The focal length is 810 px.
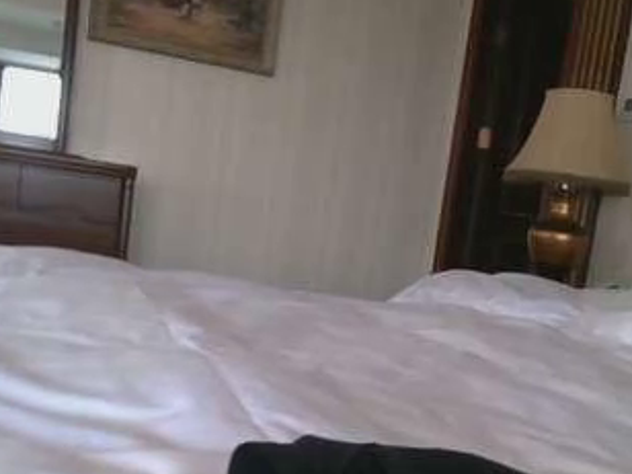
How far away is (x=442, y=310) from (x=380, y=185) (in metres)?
2.468

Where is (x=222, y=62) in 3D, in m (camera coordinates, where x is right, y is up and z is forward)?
(-0.403, 0.750, 3.677)

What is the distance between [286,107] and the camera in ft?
12.472

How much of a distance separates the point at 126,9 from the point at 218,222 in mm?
960

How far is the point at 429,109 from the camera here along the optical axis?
4057 mm

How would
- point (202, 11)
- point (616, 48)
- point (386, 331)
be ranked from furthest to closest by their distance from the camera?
point (202, 11) → point (616, 48) → point (386, 331)

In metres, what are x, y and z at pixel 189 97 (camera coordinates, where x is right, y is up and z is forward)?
(-0.544, 0.595, 3.644)

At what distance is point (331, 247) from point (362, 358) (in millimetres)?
3073

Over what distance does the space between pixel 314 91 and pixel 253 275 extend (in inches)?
35.30

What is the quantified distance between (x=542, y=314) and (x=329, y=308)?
0.494 meters

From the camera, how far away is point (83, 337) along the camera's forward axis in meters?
0.777

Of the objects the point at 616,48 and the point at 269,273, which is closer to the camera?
the point at 616,48

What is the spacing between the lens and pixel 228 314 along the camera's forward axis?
3.393ft

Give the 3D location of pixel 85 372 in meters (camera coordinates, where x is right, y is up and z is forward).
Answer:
(-0.175, -0.104, 0.614)

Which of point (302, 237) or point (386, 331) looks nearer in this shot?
point (386, 331)

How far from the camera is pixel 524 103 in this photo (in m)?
3.979

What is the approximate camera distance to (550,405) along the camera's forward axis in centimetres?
74.6

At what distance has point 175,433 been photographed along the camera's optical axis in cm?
49.5

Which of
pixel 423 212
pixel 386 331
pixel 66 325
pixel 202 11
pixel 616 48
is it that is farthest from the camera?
pixel 423 212

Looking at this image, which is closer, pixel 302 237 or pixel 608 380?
pixel 608 380

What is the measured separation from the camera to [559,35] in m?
3.971

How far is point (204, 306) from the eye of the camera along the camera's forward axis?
108.5 centimetres

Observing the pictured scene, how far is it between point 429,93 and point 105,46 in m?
1.529
